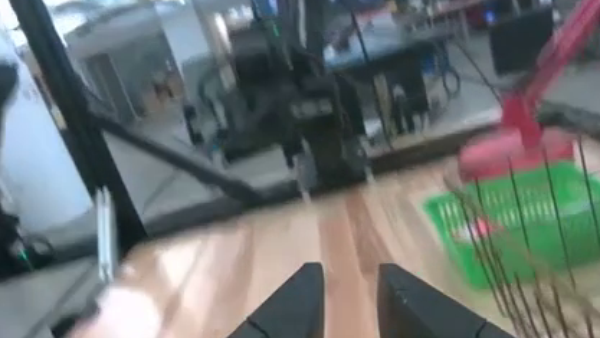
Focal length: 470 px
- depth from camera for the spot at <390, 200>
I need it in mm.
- approximately 645 millimeters
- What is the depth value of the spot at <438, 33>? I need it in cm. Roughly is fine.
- approximately 125 centimeters
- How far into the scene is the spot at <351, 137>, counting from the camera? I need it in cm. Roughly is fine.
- approximately 76 centimeters
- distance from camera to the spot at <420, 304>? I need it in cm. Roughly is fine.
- approximately 8 centimeters
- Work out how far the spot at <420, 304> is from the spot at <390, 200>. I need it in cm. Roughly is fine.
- approximately 58 centimeters
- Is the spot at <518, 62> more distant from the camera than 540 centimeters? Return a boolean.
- false
